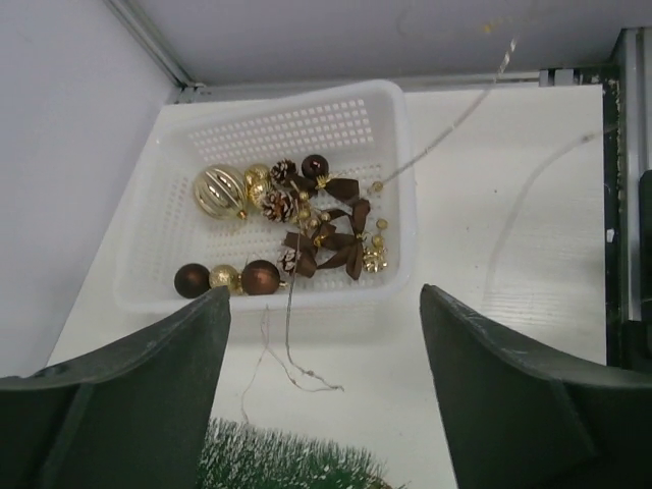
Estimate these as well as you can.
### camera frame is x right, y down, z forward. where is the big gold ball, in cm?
(-14.1, -7.1, 51.8)

